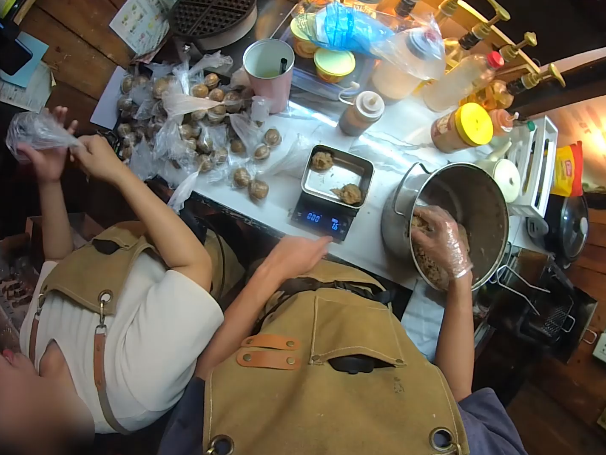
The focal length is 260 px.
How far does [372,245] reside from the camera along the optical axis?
61.8 centimetres

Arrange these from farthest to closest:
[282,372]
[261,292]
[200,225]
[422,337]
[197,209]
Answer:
[197,209], [422,337], [200,225], [261,292], [282,372]

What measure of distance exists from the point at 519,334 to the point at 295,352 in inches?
20.92

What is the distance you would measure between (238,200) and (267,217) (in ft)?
0.256

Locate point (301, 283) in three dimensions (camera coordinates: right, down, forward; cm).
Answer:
(-0.3, 9.9, 45.4)

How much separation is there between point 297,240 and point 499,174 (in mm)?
481

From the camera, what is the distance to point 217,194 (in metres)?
0.581

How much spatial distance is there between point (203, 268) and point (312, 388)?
262mm

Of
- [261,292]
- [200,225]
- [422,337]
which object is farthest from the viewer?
[422,337]

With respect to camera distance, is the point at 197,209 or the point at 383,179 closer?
the point at 383,179

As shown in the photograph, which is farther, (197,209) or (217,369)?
(197,209)

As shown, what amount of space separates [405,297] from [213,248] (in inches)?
19.55

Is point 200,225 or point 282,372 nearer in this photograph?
point 282,372

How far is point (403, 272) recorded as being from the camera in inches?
24.43

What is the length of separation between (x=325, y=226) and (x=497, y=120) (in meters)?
0.487

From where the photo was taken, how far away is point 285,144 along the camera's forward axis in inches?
22.40

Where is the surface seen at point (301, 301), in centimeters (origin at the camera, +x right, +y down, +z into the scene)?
(-0.3, 10.2, 34.9)

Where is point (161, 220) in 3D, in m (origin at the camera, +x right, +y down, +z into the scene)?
(-0.205, -0.012, 0.340)

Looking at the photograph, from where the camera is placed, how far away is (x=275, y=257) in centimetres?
48.8

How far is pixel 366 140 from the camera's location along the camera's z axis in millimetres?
593

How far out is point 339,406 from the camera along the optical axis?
7.58 inches

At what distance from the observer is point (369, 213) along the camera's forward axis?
60.4cm

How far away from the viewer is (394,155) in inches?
23.34
